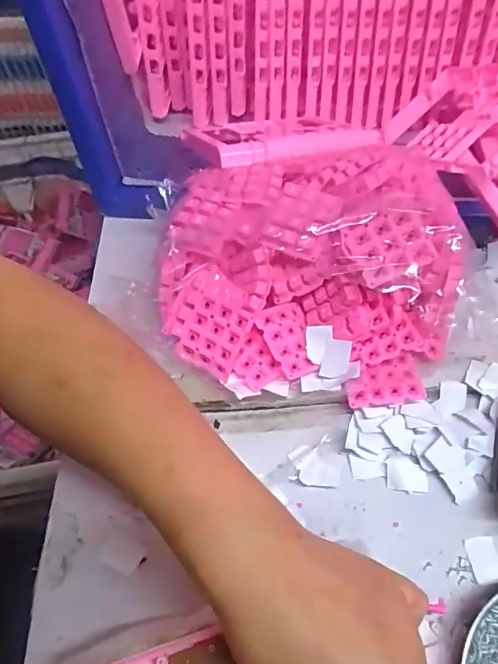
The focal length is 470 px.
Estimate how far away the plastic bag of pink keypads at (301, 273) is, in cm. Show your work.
Endpoints: (158, 277), (464, 277)
Real size ≈ 24.8 cm
Size in the image = 464 - 158 = 306 px
Distance from the camera = focal length * real size / size in the image = 470 * 24.8 / 306 = 38.1 cm
